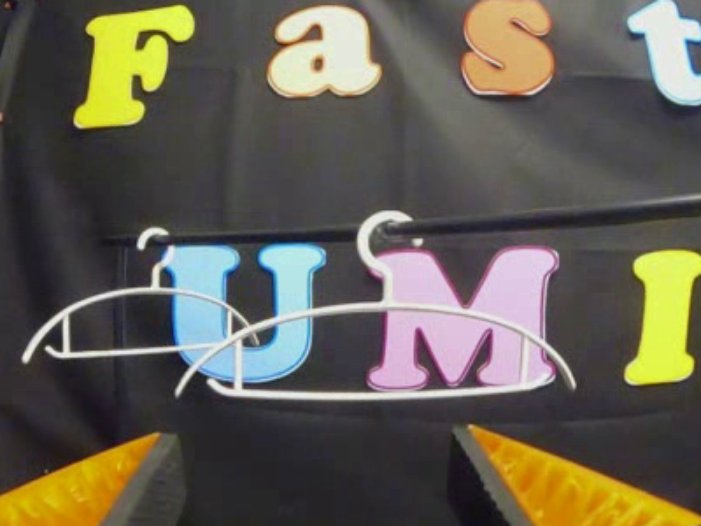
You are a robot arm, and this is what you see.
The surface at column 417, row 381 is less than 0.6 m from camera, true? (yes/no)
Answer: no
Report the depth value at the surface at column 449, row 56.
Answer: 1.033 m
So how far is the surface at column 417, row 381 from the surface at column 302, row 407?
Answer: 0.217 m
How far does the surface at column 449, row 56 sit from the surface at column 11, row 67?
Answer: 1.011 m
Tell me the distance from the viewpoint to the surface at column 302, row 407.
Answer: 0.998 m
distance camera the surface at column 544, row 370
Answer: 0.942 m
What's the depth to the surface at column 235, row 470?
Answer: 0.999 m
